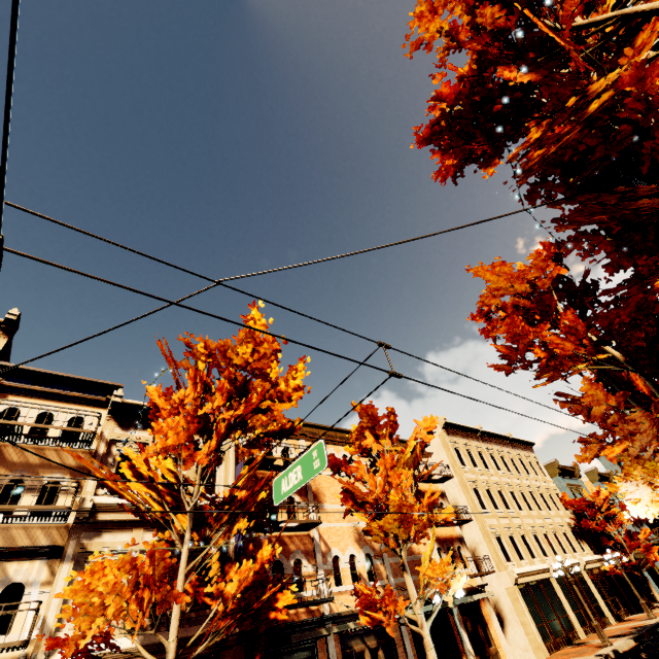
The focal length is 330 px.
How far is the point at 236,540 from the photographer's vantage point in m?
12.7

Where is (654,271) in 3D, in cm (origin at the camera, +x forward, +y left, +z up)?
(486, -479, 86)

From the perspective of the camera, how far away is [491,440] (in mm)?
29422

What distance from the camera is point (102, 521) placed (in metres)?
10.8

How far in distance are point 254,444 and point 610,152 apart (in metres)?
11.2

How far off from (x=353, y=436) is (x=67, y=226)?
1452cm

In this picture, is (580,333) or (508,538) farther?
(508,538)

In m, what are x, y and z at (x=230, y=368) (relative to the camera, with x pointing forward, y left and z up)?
(9.62, 2.90, -1.13)

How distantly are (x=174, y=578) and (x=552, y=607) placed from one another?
22.7 metres

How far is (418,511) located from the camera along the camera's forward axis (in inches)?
498

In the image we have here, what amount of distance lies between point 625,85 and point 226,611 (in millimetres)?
12151

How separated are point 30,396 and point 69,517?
4817 millimetres

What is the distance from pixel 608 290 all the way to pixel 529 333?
3.65m

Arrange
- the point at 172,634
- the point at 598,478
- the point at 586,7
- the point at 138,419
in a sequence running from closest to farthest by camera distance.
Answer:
the point at 172,634 < the point at 586,7 < the point at 138,419 < the point at 598,478

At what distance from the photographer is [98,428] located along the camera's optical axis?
13016 mm

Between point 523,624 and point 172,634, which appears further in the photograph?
point 523,624

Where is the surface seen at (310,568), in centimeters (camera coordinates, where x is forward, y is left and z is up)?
(1411, 82, -1025)

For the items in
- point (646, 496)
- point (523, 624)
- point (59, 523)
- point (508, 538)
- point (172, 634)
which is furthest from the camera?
point (508, 538)

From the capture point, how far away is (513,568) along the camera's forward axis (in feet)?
65.0

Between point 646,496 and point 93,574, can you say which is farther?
point 93,574

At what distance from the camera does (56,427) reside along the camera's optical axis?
1110 cm

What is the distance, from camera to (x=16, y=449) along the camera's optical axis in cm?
1120

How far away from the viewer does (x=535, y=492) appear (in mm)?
27984
